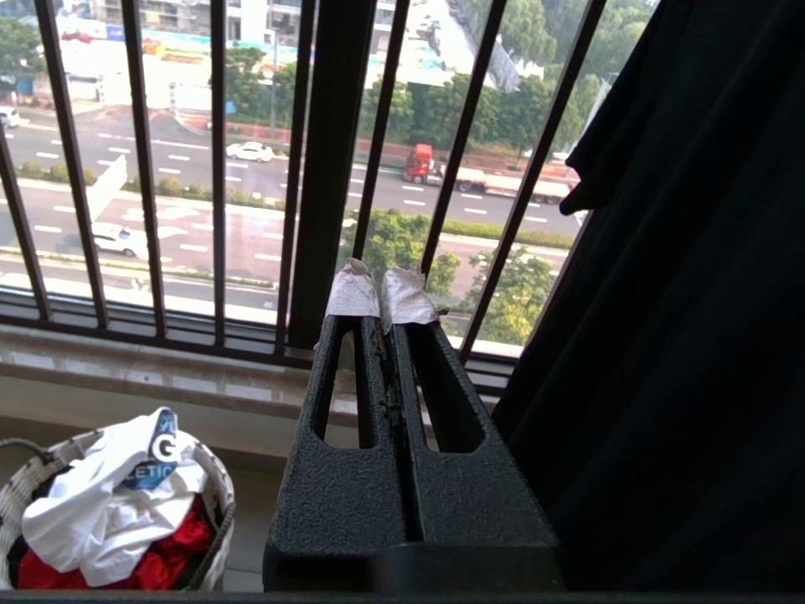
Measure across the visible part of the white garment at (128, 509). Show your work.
Physical size ≈ 17.4 cm
Opposite edges: (79, 460), (158, 539)
Size in pixels = √((158 - 79)² + (539 - 460)²) = 112 px
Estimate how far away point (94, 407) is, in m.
1.216
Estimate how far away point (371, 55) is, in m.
0.818
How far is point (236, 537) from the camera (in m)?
1.192
